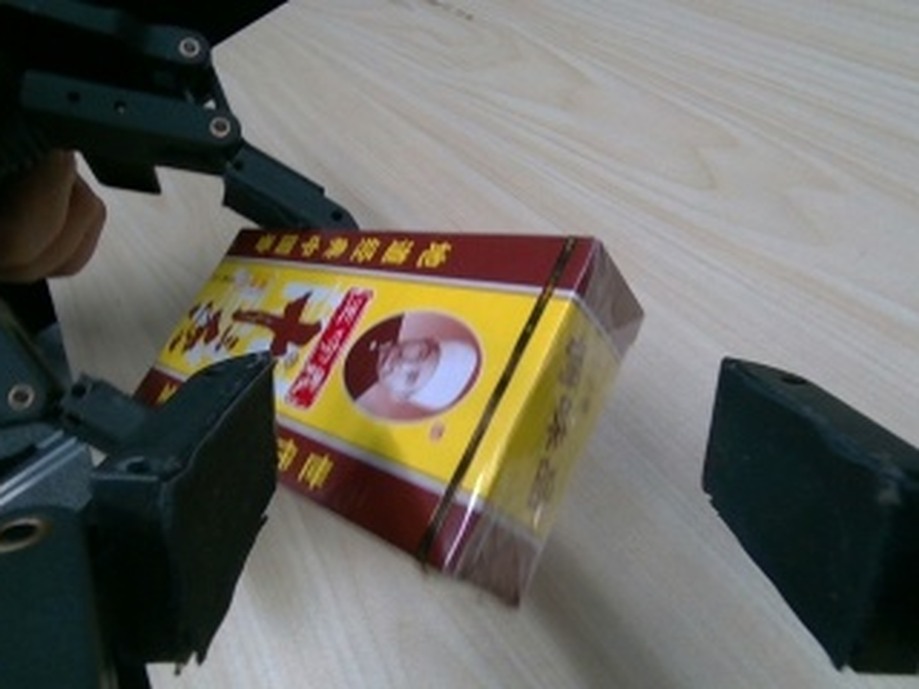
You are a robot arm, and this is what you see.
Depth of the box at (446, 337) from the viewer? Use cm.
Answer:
11.3 cm
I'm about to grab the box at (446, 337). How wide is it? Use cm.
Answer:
5.8 cm
